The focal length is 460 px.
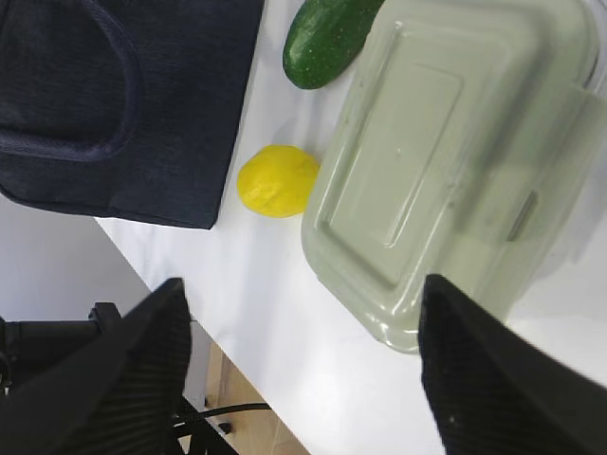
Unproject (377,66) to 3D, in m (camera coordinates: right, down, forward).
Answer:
(0.031, -0.061, 0.198)

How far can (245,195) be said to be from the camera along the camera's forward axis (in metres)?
0.313

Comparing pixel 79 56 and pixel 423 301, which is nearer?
pixel 423 301

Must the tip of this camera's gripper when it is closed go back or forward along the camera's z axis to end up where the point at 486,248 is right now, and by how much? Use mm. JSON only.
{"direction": "forward", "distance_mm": 34}

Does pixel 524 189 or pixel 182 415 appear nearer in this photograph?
pixel 524 189

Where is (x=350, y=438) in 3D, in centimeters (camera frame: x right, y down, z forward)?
(2.6, 13.4, 27.5)

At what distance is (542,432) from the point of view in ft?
0.205

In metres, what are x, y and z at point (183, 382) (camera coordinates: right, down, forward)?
(-0.030, 0.042, 0.114)

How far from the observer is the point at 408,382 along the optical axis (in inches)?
9.64

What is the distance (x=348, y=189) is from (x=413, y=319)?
0.065 meters

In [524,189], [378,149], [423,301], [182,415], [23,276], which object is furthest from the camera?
[23,276]

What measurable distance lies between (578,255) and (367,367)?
0.132m

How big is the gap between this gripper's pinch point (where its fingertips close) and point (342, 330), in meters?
0.175

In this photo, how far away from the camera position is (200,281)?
455mm

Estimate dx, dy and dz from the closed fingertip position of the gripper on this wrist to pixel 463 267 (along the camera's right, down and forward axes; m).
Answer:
(0.055, -0.006, 0.039)

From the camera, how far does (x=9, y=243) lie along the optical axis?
52.79 inches

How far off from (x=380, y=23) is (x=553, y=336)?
0.148m

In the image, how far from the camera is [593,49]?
0.137 meters

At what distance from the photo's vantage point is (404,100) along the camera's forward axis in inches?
7.30

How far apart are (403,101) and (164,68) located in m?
0.242

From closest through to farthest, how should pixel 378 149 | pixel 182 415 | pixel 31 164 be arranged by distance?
pixel 378 149 → pixel 31 164 → pixel 182 415

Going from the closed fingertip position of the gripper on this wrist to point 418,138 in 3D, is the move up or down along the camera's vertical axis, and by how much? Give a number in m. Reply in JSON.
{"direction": "up", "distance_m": 0.053}

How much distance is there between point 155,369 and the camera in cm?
9.5

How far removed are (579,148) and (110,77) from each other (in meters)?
0.308

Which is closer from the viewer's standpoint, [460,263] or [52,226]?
[460,263]

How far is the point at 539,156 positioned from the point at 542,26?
4.0 cm

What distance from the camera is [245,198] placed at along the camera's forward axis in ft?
1.033
